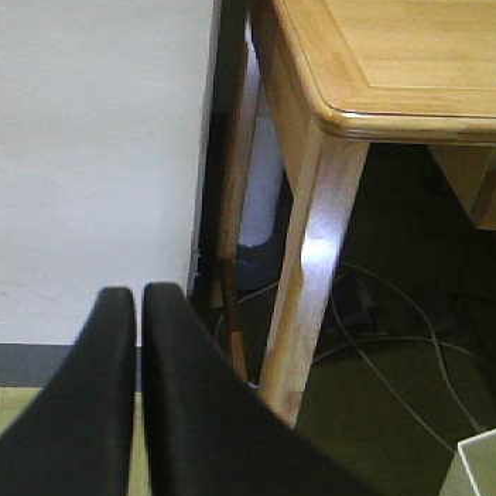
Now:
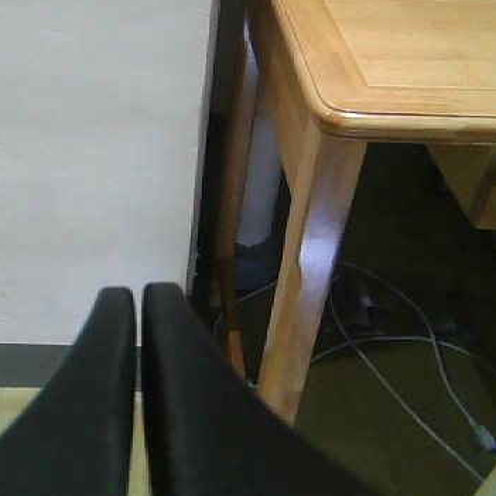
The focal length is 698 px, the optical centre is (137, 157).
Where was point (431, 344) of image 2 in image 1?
[433, 344]
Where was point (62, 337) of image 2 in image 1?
[64, 337]
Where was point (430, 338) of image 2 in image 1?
[431, 338]
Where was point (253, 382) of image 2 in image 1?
[255, 382]
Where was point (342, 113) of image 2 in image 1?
[344, 114]
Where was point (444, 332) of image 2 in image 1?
[445, 333]
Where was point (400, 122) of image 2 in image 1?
[402, 122]
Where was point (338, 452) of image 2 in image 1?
[339, 453]
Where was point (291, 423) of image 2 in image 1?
[293, 422]
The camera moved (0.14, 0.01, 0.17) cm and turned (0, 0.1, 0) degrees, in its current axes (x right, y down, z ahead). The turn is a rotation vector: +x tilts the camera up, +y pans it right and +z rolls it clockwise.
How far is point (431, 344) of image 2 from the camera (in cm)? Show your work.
Match in image 1: (433, 344)
Lens distortion: small
With the camera's turn undone = (433, 344) rotated by (0, -0.1, 0) degrees = (432, 344)
Disparity in x = 432 − 431 = 1 px, too small to triangulate
Estimated depth ≈ 132.0 cm
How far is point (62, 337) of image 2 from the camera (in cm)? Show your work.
Match in image 1: (64, 337)
Lens distortion: small
With the camera's turn undone = (64, 337) rotated by (0, -0.1, 0) degrees = (63, 337)
Disparity in x = 63 − 62 = 1 px, too small to triangulate
Estimated depth ≈ 112.2 cm
